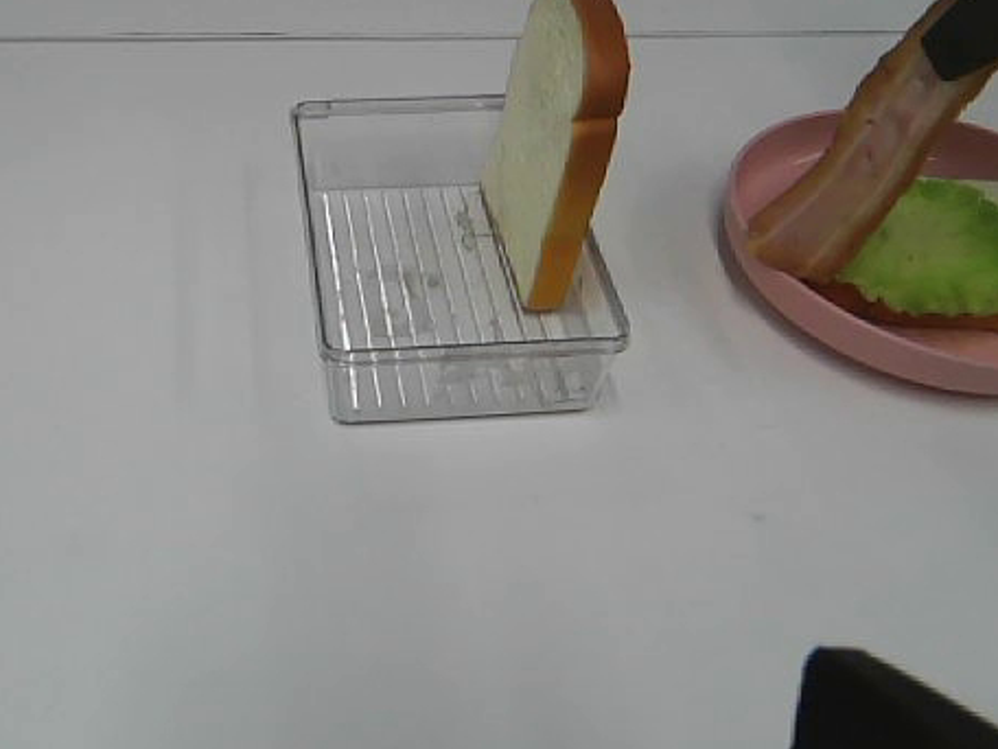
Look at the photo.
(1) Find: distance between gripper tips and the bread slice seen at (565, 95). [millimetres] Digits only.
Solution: 400
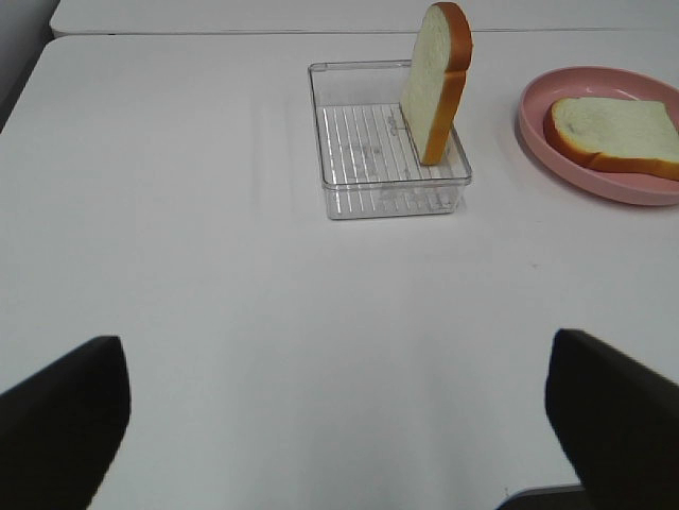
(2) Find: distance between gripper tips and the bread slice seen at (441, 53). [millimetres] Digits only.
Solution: 400
